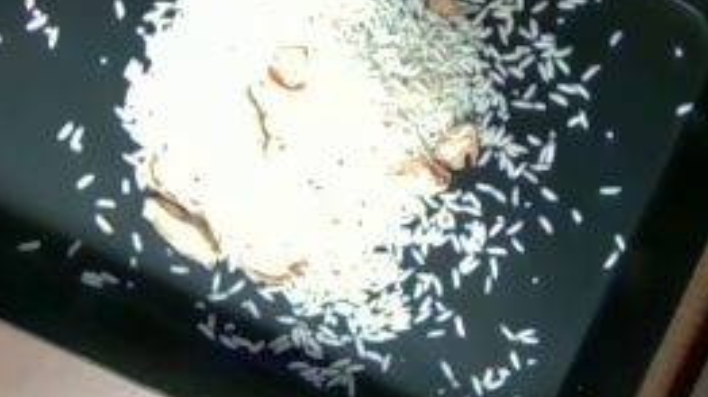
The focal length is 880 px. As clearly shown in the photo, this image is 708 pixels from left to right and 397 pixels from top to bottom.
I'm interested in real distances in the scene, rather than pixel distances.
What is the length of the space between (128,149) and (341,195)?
6.8 centimetres

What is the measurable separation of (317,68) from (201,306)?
3.29 inches

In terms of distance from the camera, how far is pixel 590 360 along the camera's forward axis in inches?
10.94

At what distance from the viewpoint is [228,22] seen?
0.936 feet

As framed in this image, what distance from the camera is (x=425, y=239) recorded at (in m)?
0.28

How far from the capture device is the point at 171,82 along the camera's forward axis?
0.938ft

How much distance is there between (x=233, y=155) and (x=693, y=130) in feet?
0.49

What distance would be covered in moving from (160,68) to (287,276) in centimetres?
7.7

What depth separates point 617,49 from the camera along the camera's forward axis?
281mm

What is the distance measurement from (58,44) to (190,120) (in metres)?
0.05

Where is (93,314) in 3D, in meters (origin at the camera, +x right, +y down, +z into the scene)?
(-0.078, 0.035, 0.282)

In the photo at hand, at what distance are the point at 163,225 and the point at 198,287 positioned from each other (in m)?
0.02

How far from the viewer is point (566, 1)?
11.10 inches

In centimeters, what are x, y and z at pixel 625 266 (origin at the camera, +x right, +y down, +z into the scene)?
(8.9, 2.2, 28.0)

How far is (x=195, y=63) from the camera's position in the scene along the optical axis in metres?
0.29

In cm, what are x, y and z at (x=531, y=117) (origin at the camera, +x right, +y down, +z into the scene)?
(5.9, -2.7, 28.3)

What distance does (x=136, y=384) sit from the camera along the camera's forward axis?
0.868 feet

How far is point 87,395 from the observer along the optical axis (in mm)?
292
